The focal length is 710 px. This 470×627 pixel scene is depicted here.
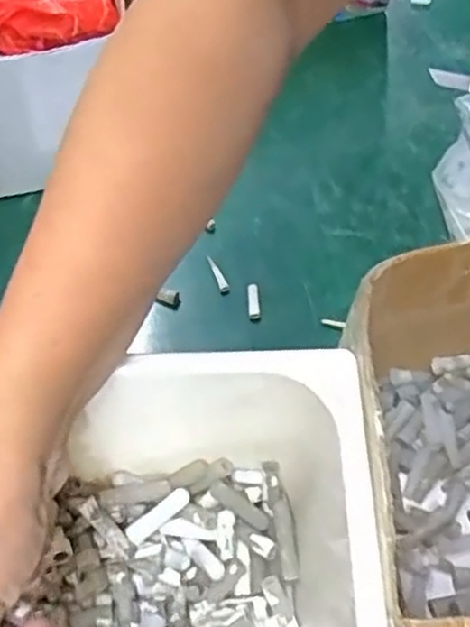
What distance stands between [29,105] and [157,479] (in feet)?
0.776

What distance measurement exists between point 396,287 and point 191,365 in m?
0.098

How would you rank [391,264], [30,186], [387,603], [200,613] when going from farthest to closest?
[30,186] → [200,613] → [391,264] → [387,603]

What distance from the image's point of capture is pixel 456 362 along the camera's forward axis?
14.70 inches

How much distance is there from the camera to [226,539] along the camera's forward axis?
13.40 inches

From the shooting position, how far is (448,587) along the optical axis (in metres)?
0.347

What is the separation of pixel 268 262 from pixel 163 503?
171mm

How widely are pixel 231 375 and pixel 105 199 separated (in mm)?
91

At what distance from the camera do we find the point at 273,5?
0.822 ft

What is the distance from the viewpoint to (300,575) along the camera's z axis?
0.340 meters

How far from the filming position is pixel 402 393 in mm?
378

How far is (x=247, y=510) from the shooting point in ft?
1.134

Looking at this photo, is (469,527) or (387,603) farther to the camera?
(469,527)

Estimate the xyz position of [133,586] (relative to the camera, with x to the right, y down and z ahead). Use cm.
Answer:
(-4.8, 12.6, 34.6)

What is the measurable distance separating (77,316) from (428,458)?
0.204 metres

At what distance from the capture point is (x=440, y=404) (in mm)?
376

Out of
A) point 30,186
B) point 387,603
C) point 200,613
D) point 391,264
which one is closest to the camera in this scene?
point 387,603

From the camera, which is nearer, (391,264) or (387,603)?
(387,603)

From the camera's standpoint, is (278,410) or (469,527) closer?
(278,410)

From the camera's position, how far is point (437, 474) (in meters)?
0.364

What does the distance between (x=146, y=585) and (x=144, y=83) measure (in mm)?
232

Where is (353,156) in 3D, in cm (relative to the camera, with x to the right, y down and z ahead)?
(8.5, -11.3, 50.4)

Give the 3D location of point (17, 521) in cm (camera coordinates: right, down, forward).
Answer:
(-7.4, 7.0, 25.0)
